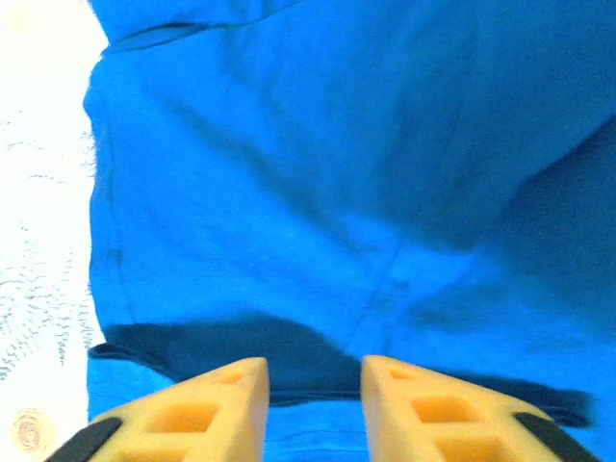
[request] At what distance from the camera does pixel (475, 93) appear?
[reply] 14.6 centimetres.
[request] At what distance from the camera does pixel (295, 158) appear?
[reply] 16.5 centimetres.
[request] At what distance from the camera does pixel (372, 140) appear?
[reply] 15.7 centimetres.
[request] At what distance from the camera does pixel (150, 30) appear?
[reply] 18.6 centimetres.
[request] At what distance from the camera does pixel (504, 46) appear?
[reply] 14.4 centimetres.
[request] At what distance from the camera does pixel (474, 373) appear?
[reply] 14.4 centimetres.
